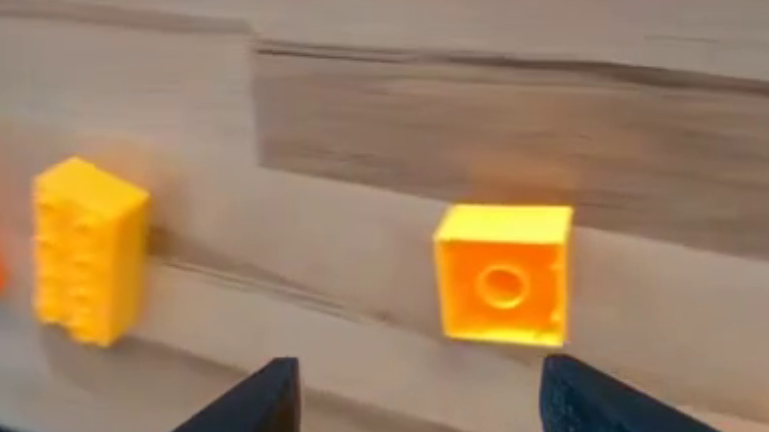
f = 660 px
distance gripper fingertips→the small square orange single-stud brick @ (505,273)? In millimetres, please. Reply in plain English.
I estimate 70mm.

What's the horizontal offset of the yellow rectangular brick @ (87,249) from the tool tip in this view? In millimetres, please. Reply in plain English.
That's 106mm left.

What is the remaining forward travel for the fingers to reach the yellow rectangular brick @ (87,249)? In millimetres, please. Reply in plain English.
That'd be 115mm.

